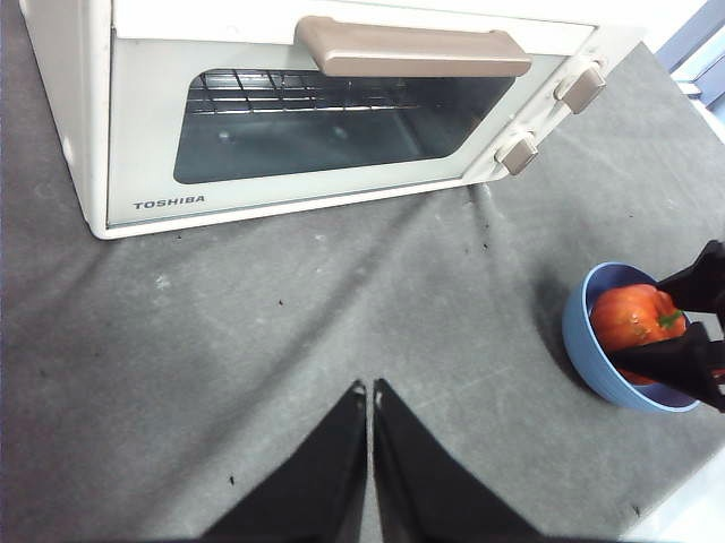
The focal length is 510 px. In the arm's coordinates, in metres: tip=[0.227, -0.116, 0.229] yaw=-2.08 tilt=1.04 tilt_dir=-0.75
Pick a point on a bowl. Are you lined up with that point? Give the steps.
Bowl: pixel (583, 352)
Where the gripper would land, going straight down: (235, 528)
Error right in the picture ≈ 0.254 m
Error up in the picture ≈ 0.138 m
Picture right, in the arm's axes = (cos(yaw), sin(yaw)) = (cos(-2.08), sin(-2.08)) = (-0.487, -0.873)
Picture up, in the arm's axes = (-sin(yaw), cos(yaw)) = (0.873, -0.487)
Move = error right × picture right + error up × picture up = 0.254 × (-0.487, -0.873) + 0.138 × (0.873, -0.487) = (-0.003, -0.289) m
Goal = tip + move = (0.227, -0.116) + (-0.003, -0.289) = (0.224, -0.405) m
Distance to move = √((-0.003)² + (-0.289)²) = 0.289 m
Lined up (within 0.02 m)? 0.289 ≥ 0.02, so no
